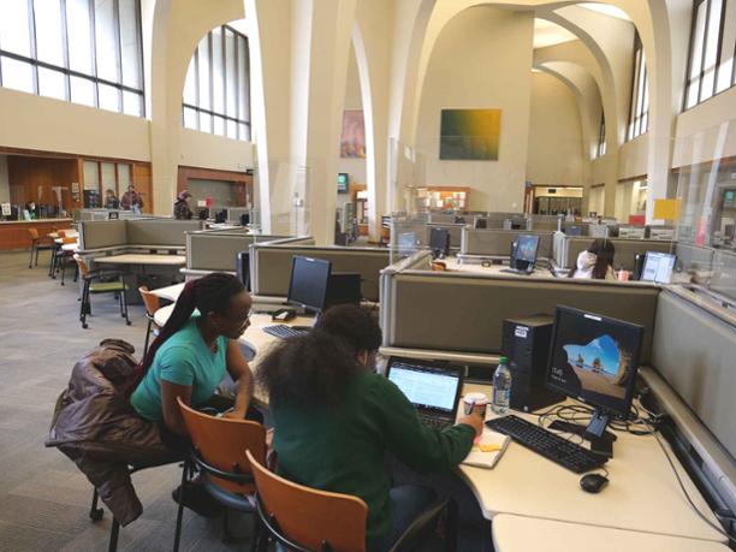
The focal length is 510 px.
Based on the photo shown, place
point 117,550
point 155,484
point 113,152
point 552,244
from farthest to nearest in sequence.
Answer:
point 113,152 → point 552,244 → point 155,484 → point 117,550

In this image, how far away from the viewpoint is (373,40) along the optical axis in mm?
13570

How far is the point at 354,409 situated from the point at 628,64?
1922 centimetres

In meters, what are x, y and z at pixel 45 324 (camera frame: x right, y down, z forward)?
(-3.84, 0.57, 6.04)

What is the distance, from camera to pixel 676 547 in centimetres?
134

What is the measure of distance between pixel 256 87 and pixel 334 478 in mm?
7359

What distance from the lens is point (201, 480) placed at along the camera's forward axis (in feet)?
7.18

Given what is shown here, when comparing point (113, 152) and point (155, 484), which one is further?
point (113, 152)

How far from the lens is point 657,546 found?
1345 millimetres

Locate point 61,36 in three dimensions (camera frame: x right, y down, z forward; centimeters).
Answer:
(-760, -594, 1260)

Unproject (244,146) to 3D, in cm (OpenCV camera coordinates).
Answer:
(-499, -526, 2053)

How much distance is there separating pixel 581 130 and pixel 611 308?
21.6 meters

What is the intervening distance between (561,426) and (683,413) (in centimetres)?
43

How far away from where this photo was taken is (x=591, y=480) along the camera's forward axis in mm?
1604

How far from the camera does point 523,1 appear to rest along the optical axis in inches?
581

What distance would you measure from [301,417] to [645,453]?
1.28m

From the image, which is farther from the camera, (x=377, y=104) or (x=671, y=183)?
(x=377, y=104)

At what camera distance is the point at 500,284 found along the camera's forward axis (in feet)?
8.33

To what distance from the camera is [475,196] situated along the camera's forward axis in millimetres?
16757

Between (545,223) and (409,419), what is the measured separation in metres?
10.4

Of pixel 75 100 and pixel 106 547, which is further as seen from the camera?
pixel 75 100

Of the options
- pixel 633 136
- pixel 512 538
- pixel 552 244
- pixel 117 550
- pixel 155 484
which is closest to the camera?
pixel 512 538

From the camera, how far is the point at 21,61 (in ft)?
38.4
